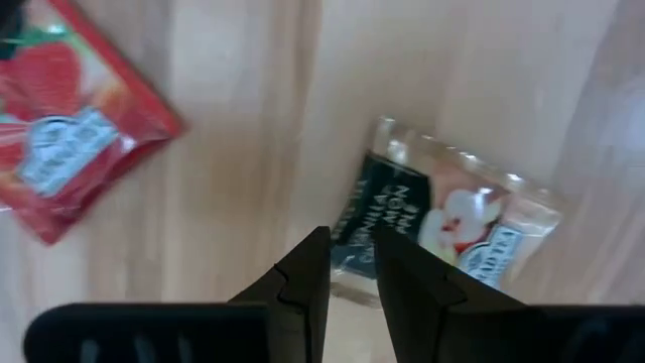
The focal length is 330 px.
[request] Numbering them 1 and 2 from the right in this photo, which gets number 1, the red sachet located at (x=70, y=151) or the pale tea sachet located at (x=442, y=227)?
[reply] the pale tea sachet
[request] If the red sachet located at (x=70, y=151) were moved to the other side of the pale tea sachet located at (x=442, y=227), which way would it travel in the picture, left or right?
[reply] right
